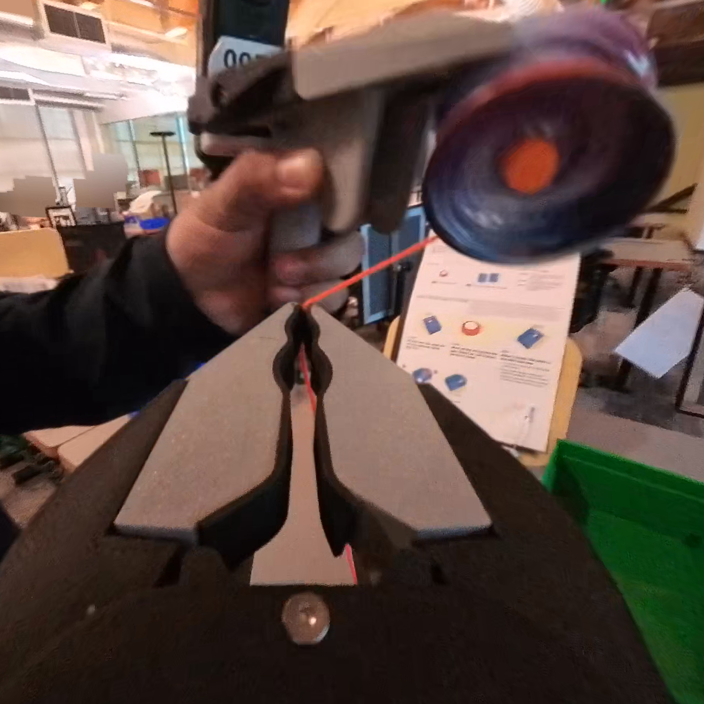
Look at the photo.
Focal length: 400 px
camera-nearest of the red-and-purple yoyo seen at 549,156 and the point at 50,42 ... red-and-purple yoyo seen at 549,156
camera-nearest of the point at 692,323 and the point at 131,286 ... point at 131,286
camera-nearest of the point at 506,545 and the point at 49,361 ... point at 506,545
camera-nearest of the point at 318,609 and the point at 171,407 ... point at 318,609
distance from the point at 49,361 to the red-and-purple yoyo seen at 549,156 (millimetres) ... 322
